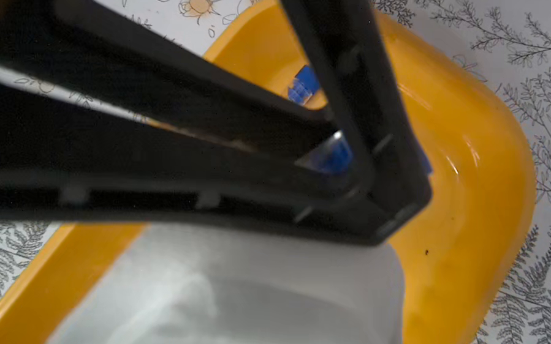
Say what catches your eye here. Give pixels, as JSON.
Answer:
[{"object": "cloth", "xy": [230, 318]}]

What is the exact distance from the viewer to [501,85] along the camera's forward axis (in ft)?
0.791

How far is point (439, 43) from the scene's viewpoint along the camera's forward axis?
0.250 metres

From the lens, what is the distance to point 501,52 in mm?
244

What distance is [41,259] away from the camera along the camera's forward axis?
0.627 feet

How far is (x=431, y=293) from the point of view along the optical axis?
22.2 cm

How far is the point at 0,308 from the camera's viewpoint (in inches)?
7.50

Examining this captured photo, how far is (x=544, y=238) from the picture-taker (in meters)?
0.225

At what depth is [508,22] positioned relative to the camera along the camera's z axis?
24.6cm

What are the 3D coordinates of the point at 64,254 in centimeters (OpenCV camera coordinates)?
(-8.6, 3.1, 19.7)
